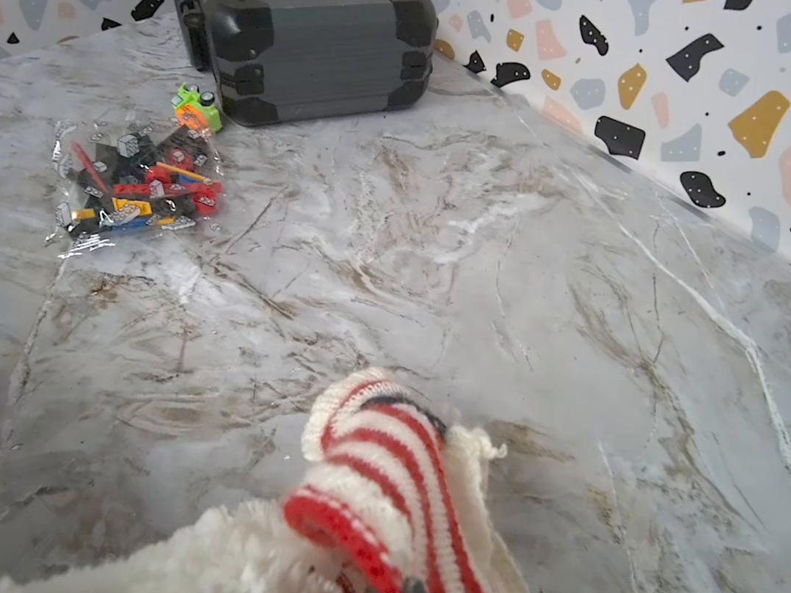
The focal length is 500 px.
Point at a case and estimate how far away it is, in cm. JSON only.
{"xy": [305, 16], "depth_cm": 42.9}
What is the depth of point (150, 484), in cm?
28.5
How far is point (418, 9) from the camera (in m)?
0.462
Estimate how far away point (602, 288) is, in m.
0.416
